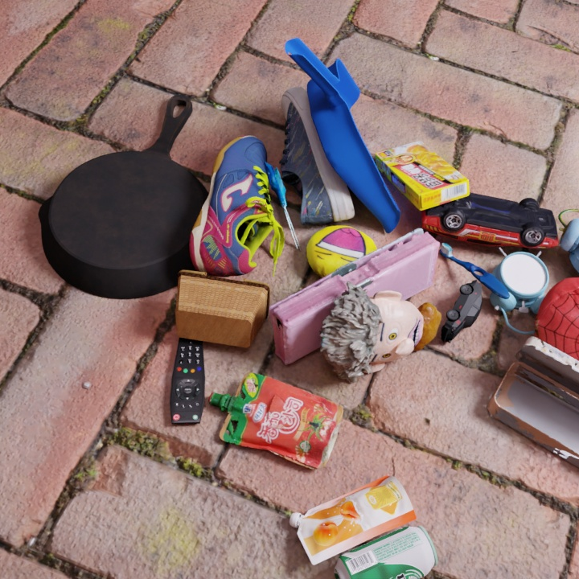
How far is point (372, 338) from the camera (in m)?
0.84
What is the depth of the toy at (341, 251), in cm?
97.4
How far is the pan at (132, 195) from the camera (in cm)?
100.1
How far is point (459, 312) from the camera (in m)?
0.93
